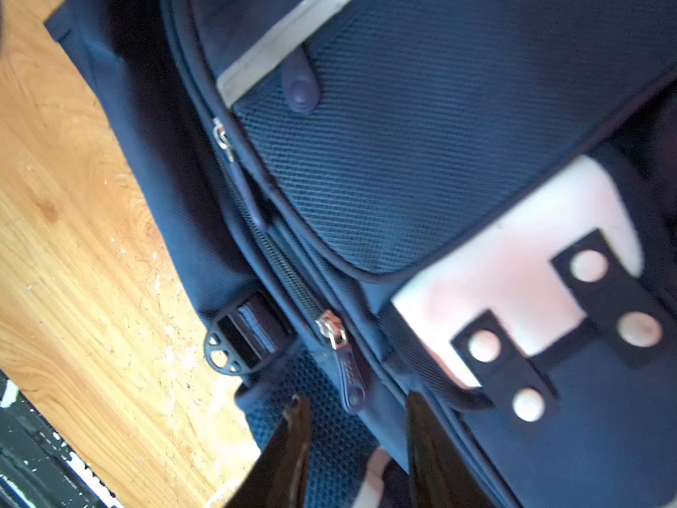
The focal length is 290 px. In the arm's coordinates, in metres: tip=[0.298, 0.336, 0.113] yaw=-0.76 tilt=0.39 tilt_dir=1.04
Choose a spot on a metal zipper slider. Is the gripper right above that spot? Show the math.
Metal zipper slider: at (332, 330)
Going straight down, the gripper lands at: (365, 344)
Offset right in the picture ≈ -0.016 m
Offset up in the picture ≈ 0.008 m
Picture right, in the arm's axes = (cos(yaw), sin(yaw)) = (cos(-0.76), sin(-0.76)) = (0.725, -0.689)
Picture up, in the arm's axes = (-sin(yaw), cos(yaw)) = (0.689, 0.725)
Move = offset right × picture right + offset up × picture up = -0.016 × (0.725, -0.689) + 0.008 × (0.689, 0.725) = (-0.006, 0.017) m
New position = tip + move = (0.298, 0.336) + (-0.006, 0.017) = (0.292, 0.353) m
Distance to move = √((-0.006)² + 0.017²) = 0.018 m
Lined up (within 0.02 m)? 0.018 < 0.02, so yes
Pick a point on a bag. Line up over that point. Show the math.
Bag: at (471, 214)
Going straight down, the gripper lands at: (365, 344)
Offset right in the picture ≈ 0.047 m
Offset up in the picture ≈ 0.060 m
Picture right, in the arm's axes = (cos(yaw), sin(yaw)) = (cos(-0.76), sin(-0.76)) = (0.725, -0.689)
Picture up, in the arm's axes = (-sin(yaw), cos(yaw)) = (0.689, 0.725)
Move = offset right × picture right + offset up × picture up = 0.047 × (0.725, -0.689) + 0.060 × (0.689, 0.725) = (0.075, 0.011) m
New position = tip + move = (0.298, 0.336) + (0.075, 0.011) = (0.373, 0.347) m
Distance to move = √(0.075² + 0.011²) = 0.076 m
Lined up before moving (within 0.02 m)? 0.076 ≥ 0.02, so no
